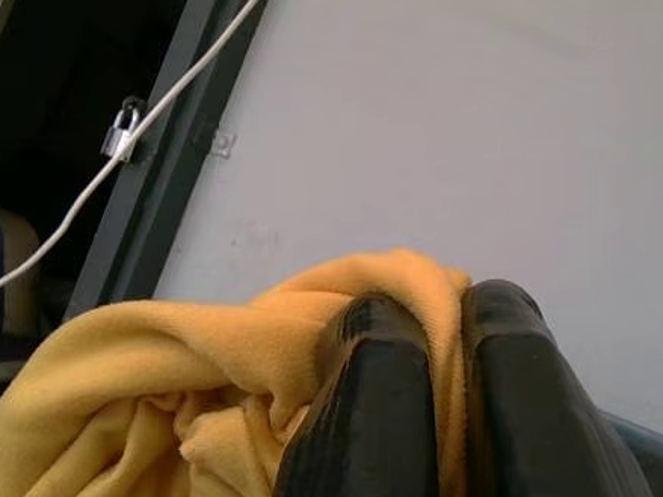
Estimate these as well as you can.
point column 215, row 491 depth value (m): 0.098
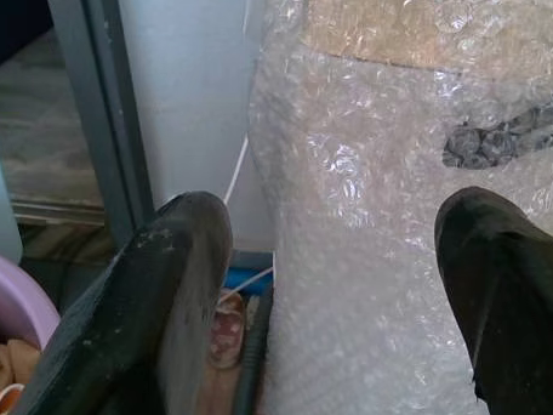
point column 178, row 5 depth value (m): 0.750
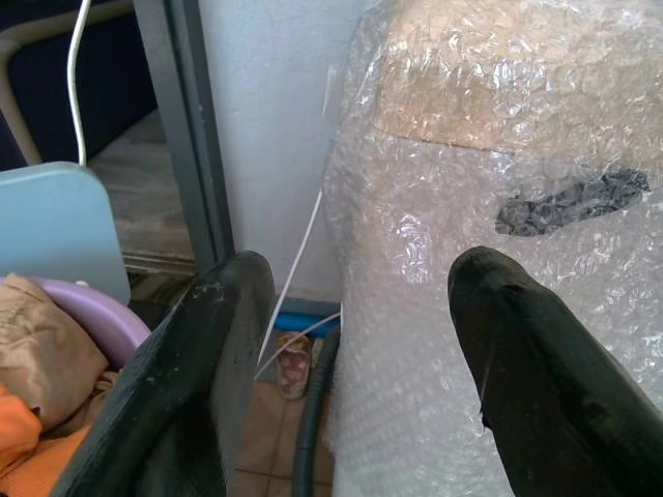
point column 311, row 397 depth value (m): 0.907
